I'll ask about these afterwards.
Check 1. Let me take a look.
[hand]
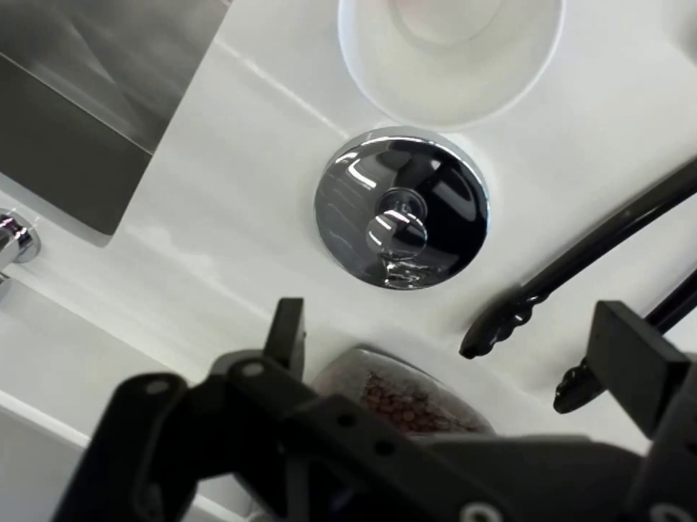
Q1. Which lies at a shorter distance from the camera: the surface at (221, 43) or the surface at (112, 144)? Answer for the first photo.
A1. the surface at (221, 43)

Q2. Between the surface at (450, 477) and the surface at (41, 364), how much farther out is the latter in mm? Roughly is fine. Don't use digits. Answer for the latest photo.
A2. four hundred millimetres

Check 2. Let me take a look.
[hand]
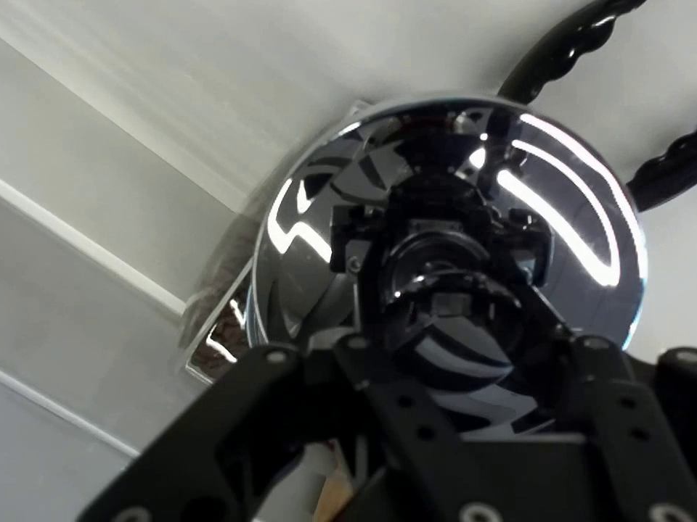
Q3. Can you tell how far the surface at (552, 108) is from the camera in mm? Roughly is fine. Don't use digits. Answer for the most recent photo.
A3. three hundred nineteen millimetres

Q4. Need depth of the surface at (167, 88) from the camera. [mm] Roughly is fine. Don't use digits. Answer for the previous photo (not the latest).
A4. five hundred twenty-nine millimetres

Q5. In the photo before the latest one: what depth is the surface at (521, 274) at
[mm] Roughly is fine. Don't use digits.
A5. four hundred seventeen millimetres

